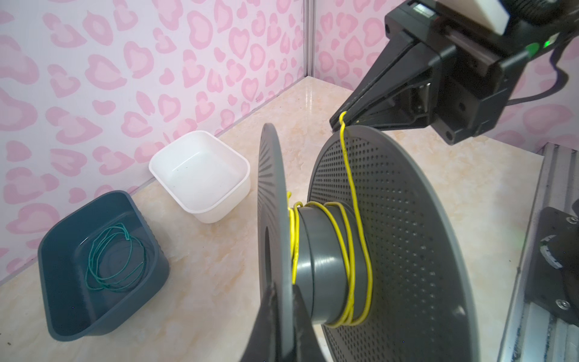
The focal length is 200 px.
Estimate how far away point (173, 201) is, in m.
0.493
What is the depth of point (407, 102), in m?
0.169
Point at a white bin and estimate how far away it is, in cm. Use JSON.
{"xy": [197, 167], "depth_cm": 55.0}
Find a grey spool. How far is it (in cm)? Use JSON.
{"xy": [419, 325], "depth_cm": 8.6}
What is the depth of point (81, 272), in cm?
39.9
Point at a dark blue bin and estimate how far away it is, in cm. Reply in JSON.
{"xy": [83, 312], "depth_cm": 34.7}
